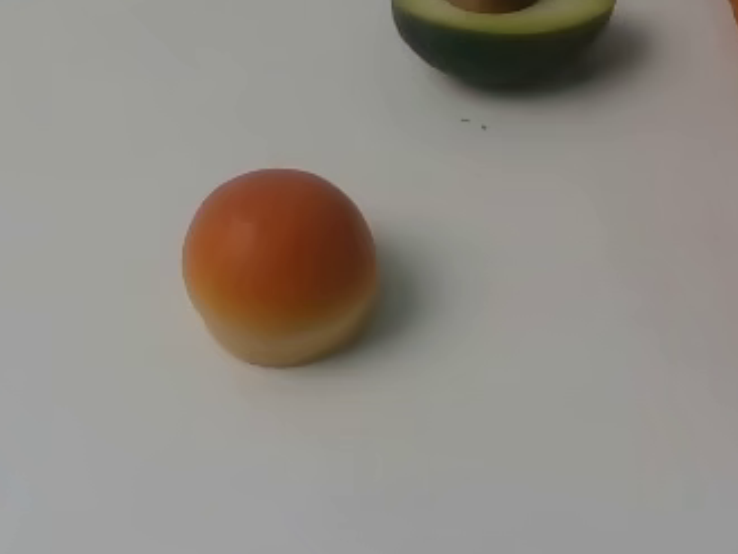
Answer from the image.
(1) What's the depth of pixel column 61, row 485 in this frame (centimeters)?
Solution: approx. 43.9 centimeters
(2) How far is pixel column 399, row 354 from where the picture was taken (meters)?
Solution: approx. 0.472 meters
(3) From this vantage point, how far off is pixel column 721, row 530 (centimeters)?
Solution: approx. 42.4 centimeters
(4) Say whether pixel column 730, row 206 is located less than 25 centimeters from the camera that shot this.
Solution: nope
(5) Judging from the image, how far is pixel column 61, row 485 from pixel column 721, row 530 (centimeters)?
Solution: approx. 21.0 centimeters
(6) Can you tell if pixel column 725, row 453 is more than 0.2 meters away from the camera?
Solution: yep
